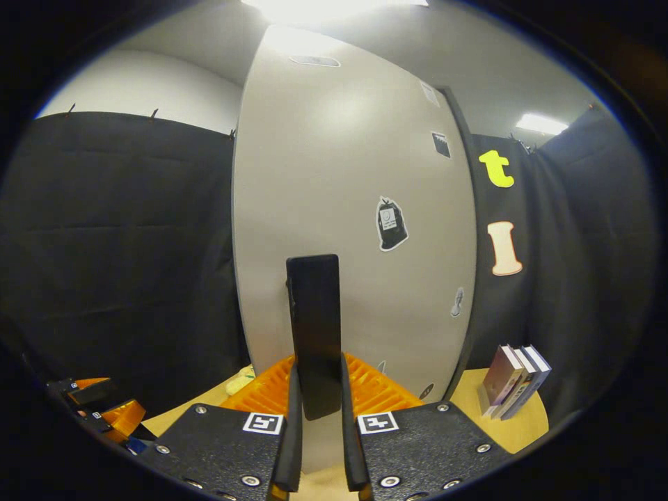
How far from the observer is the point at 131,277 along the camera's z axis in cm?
27.8

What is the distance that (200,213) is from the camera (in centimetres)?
40.4

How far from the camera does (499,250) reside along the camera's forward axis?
0.984 feet

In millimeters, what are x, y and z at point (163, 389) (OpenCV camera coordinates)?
(-378, 355, 290)

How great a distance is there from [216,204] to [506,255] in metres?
0.579

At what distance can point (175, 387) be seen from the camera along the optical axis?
313 mm

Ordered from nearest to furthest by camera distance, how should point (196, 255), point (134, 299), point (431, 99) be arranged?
point (431, 99) < point (134, 299) < point (196, 255)

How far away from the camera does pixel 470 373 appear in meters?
0.226

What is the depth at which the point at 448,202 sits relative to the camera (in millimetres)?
134

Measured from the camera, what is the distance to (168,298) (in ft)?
1.132

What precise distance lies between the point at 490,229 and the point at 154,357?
699 mm

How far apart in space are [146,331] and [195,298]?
0.144 meters

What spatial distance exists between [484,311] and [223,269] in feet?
1.722

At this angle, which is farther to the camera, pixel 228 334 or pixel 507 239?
pixel 228 334

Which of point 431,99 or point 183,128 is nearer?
point 431,99

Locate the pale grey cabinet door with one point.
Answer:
[355,209]

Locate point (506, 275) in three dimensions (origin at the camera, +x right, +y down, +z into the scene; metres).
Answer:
(0.289, 0.045, 0.289)

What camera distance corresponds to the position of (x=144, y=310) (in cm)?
29.5
